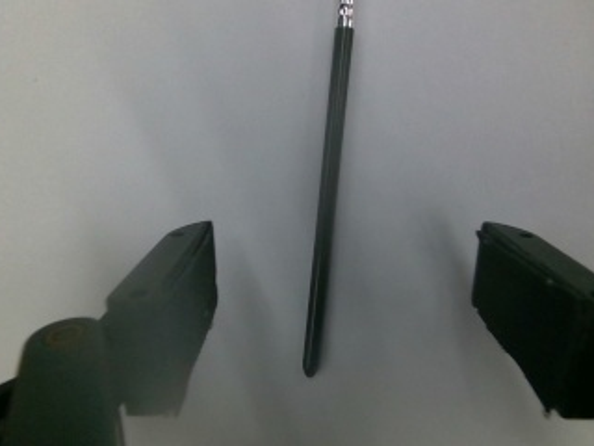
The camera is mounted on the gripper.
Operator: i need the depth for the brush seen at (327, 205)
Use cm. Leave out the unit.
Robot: 13.2
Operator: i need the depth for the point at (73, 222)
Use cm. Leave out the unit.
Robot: 15.1
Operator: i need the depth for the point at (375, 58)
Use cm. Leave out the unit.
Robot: 12.6
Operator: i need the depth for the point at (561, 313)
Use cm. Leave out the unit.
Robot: 6.6
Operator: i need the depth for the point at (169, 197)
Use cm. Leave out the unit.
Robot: 14.3
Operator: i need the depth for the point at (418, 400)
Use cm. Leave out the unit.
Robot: 13.8
